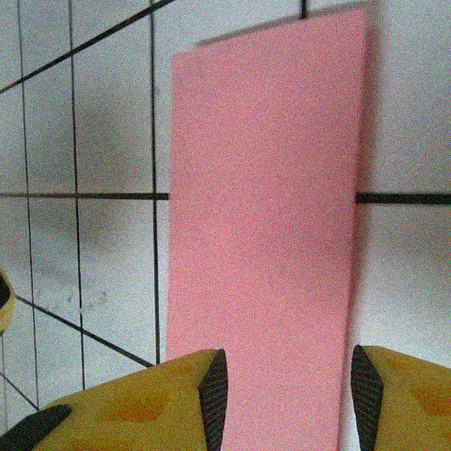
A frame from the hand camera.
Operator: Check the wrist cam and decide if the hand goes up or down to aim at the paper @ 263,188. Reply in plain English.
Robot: For the fingers to point right at the paper @ 263,188, the wrist-cam view says move up.
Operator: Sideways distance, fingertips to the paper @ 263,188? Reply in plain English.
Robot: The left/right displacement of the paper @ 263,188 relative to the tool tip is 1 cm left.
